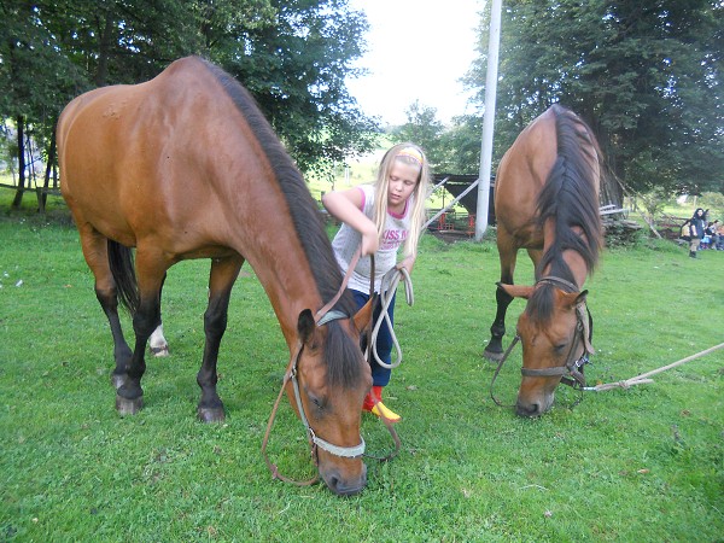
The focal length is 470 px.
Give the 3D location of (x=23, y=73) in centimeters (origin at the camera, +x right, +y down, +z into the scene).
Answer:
(-719, -422, 995)

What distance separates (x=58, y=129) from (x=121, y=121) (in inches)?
70.6

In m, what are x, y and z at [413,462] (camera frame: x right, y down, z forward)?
(0.31, 1.15, 2.82)

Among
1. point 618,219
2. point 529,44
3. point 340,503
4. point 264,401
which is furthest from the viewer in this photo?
point 529,44

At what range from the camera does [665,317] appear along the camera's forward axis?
7.04 metres

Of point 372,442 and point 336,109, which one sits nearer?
point 372,442

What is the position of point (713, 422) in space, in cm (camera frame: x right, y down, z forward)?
(265, 114, 353)

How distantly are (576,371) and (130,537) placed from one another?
112 inches

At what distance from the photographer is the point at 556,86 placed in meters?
18.4

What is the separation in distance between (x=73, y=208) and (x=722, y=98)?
68.4ft

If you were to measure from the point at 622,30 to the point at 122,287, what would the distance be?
1918 centimetres

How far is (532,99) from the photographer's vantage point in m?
20.0

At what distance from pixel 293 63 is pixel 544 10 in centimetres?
1064

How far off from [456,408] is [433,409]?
0.19m

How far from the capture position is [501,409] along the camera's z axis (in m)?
3.65

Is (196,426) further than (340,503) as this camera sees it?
Yes

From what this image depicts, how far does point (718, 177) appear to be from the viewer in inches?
702

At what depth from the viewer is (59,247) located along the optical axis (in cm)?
944

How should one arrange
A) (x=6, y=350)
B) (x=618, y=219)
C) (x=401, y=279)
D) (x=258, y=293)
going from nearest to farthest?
1. (x=401, y=279)
2. (x=6, y=350)
3. (x=258, y=293)
4. (x=618, y=219)

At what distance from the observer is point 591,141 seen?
447 centimetres

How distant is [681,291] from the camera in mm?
9234

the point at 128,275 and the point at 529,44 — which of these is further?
the point at 529,44

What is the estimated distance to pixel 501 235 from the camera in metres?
5.02
